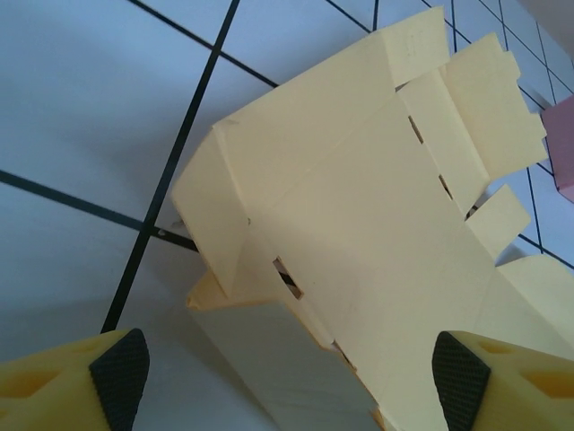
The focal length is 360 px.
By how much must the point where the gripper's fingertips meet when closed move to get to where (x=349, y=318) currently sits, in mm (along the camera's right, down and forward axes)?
(28, 13, 71)

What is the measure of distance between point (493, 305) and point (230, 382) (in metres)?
0.19

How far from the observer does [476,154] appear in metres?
0.27

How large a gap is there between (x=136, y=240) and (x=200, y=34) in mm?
110

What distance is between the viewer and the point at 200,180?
0.375ft

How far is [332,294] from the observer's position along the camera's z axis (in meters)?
0.16

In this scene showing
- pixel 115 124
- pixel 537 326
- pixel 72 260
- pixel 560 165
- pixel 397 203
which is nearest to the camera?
pixel 72 260

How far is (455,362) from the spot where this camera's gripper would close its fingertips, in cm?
4.0

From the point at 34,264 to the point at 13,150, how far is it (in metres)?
0.04

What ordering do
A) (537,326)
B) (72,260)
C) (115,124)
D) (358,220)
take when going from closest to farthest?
(72,260), (115,124), (358,220), (537,326)

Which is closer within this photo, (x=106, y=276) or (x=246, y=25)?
(x=106, y=276)

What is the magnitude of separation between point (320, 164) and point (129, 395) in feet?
0.40

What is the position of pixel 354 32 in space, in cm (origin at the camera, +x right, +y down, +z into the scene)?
(4.9, -13.1, 24.9)

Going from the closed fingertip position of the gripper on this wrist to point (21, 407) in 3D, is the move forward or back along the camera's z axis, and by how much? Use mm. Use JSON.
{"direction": "back", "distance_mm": 35}

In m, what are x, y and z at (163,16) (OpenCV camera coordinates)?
(-0.057, -0.095, 0.166)

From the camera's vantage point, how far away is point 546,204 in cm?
33.1

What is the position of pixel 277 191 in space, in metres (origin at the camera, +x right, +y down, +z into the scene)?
(-0.003, -0.011, 0.152)

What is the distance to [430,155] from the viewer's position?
23.6cm

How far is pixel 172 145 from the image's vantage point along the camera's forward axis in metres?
0.15

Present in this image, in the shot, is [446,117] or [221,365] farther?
[446,117]

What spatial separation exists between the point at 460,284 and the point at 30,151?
23.0 cm

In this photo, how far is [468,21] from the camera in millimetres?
373

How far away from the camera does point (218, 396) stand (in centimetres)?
12.6

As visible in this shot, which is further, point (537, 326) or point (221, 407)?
point (537, 326)

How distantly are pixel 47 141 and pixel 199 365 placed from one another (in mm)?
95

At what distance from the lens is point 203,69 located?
16.9cm

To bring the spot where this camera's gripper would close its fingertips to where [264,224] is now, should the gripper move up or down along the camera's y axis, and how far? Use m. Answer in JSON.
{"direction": "up", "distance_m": 0.032}
